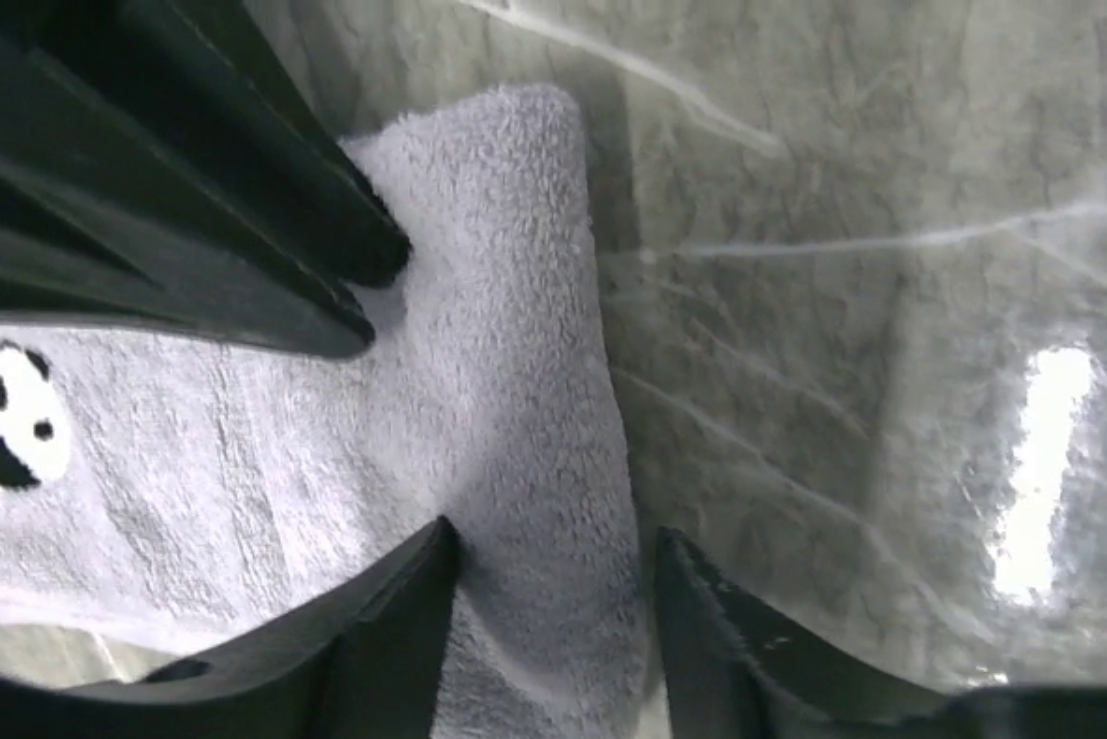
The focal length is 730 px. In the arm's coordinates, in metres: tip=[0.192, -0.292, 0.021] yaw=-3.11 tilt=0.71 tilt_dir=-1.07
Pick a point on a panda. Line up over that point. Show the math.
Panda: pixel (28, 420)
Going straight down, the gripper lands at: (555, 540)
Offset right in the picture ≈ -0.154 m
Offset up in the picture ≈ 0.013 m
Picture right, in the arm's axes = (cos(yaw), sin(yaw)) = (cos(-3.11), sin(-3.11)) = (-1.000, -0.032)
Picture up, in the arm's axes = (-sin(yaw), cos(yaw)) = (0.032, -1.000)
Move = offset right × picture right + offset up × picture up = -0.154 × (-1.000, -0.032) + 0.013 × (0.032, -1.000) = (0.154, -0.008) m
Goal = tip + move = (0.192, -0.292) + (0.154, -0.008) = (0.346, -0.300) m
Length of the move = √(0.154² + (-0.008)²) = 0.154 m
Lined up already (within 0.02 m)? 0.154 ≥ 0.02, so no
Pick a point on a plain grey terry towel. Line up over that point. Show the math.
Plain grey terry towel: pixel (236, 481)
Going straight down, the gripper lands at: (555, 540)
Offset right in the picture ≈ -0.084 m
Offset up in the picture ≈ 0.003 m
Picture right, in the arm's axes = (cos(yaw), sin(yaw)) = (cos(-3.11), sin(-3.11)) = (-1.000, -0.032)
Picture up, in the arm's axes = (-sin(yaw), cos(yaw)) = (0.032, -1.000)
Move = offset right × picture right + offset up × picture up = -0.084 × (-1.000, -0.032) + 0.003 × (0.032, -1.000) = (0.084, 0.000) m
Goal = tip + move = (0.192, -0.292) + (0.084, 0.000) = (0.276, -0.292) m
Length of the move = √(0.084² + 0.000²) = 0.084 m
Lined up already (within 0.02 m)? 0.084 ≥ 0.02, so no
